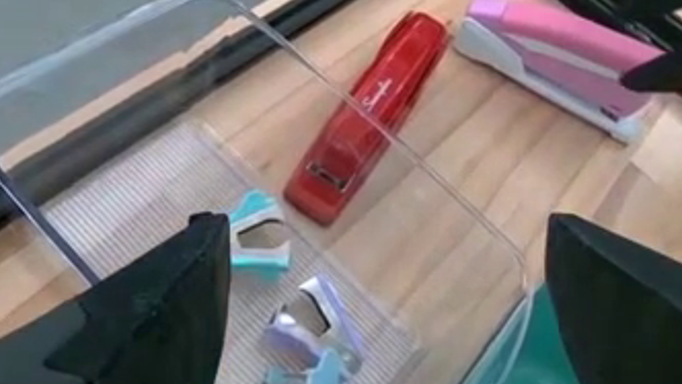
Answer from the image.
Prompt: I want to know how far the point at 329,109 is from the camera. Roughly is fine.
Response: About 47 cm.

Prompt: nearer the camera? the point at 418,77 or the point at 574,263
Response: The point at 574,263.

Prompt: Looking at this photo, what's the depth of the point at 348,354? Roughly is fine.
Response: About 38 cm.

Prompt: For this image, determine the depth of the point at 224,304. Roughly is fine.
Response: About 10 cm.

